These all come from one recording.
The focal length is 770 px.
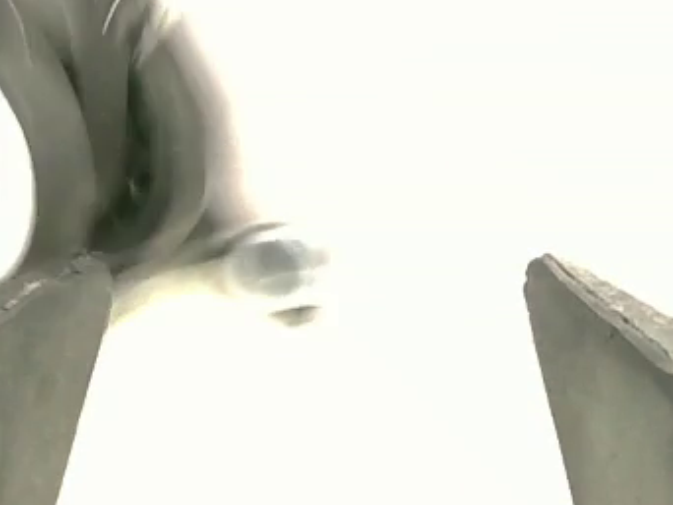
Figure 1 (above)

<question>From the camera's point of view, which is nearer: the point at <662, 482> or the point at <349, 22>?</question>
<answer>the point at <662, 482></answer>
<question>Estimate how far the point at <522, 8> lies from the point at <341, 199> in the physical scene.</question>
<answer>19.5 cm</answer>
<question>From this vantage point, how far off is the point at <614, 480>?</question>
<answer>10.7 cm</answer>
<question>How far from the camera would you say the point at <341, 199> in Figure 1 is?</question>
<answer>47.2 cm</answer>
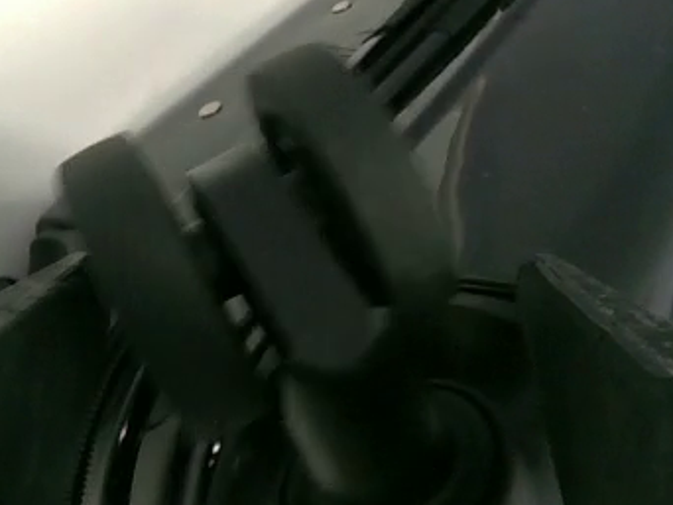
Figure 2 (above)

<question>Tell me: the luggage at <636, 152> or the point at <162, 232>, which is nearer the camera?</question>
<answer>the point at <162, 232></answer>
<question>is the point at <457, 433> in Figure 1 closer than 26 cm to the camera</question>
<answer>nope</answer>
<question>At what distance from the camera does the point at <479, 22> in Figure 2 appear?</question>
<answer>27.5 cm</answer>
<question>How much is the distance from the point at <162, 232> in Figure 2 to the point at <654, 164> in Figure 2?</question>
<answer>13.6 cm</answer>
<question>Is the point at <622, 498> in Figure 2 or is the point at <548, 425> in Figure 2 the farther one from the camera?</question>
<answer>the point at <548, 425> in Figure 2</answer>
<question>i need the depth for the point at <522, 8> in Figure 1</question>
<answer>52.5 cm</answer>
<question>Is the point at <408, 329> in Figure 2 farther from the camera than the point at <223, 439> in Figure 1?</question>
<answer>nope</answer>
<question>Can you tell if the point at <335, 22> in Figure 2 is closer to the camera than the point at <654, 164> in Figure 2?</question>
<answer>nope</answer>
